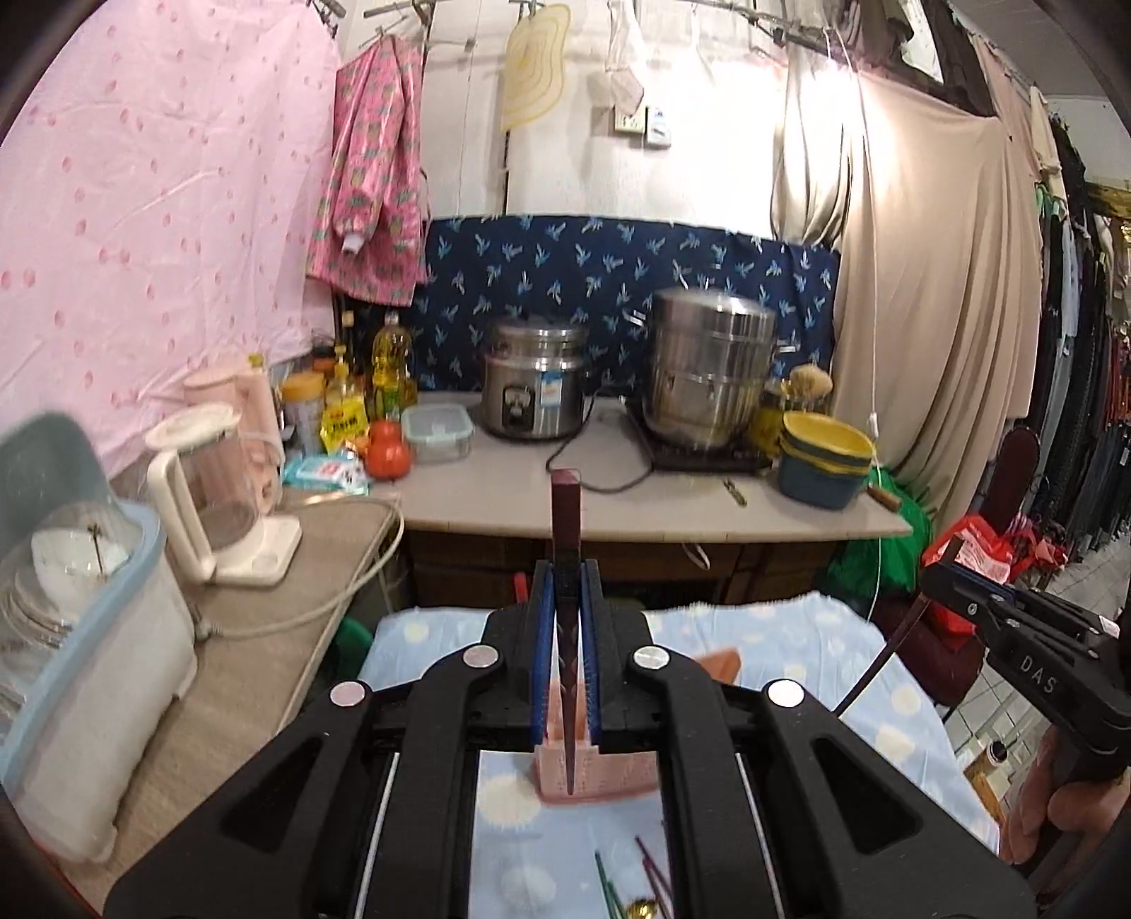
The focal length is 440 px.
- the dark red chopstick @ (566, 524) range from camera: 106 mm
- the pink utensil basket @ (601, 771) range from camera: 293 mm
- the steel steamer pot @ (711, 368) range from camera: 814 mm
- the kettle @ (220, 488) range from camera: 457 mm
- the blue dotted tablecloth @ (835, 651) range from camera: 468 mm
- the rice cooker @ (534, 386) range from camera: 912 mm
